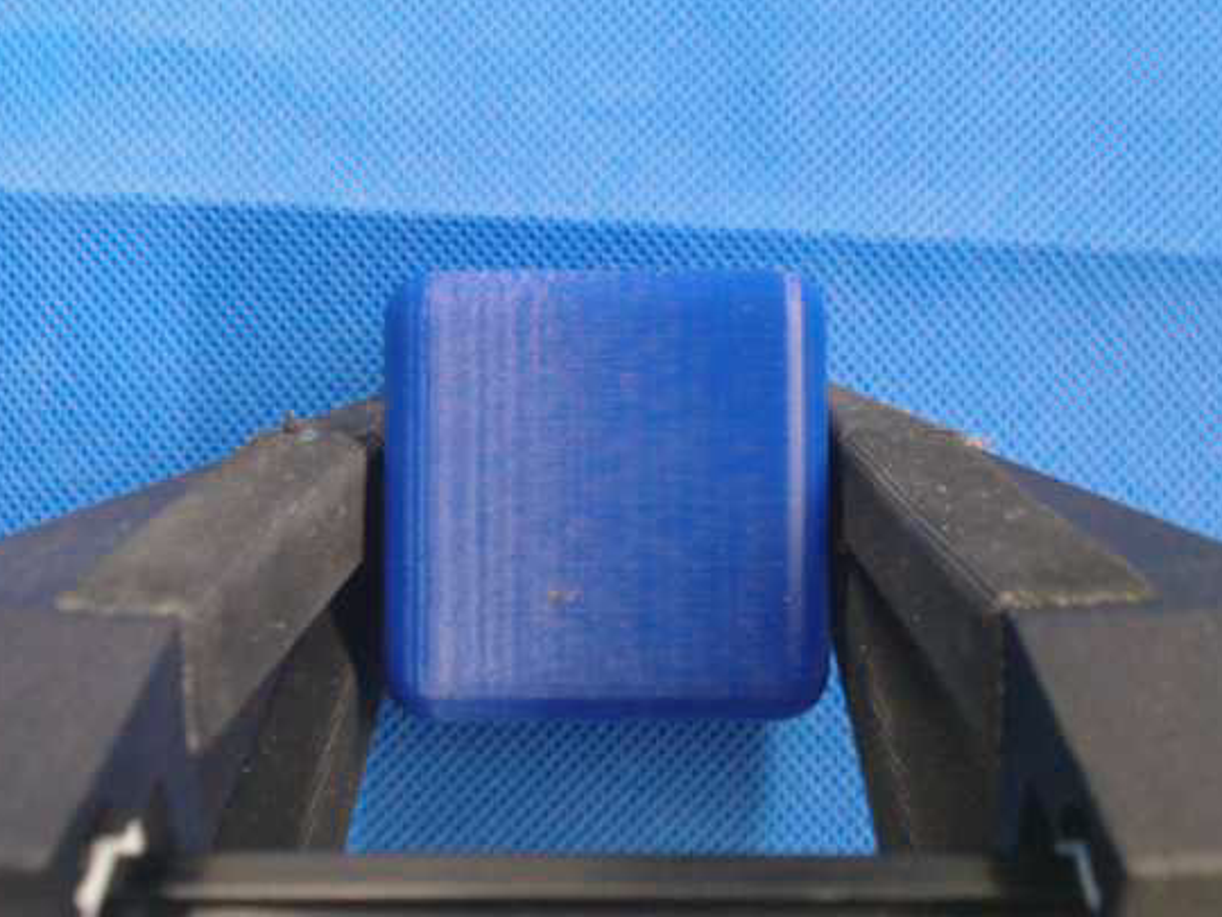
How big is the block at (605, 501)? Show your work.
Physical size ≈ 4.1 cm
Endpoints: (605, 272), (605, 718)
Size in pixels = 718 − 272 = 446 px
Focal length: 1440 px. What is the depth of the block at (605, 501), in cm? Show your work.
Distance = focal length × physical size / size in pixels = 1440 × 4.1 / 446 = 13.2 cm
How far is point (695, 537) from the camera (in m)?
0.133
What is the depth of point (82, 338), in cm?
17.3
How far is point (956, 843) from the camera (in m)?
0.121
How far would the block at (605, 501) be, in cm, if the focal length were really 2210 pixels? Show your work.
Distance = focal length × physical size / size in pixels = 2210 × 4.1 / 446 = 20.3 cm
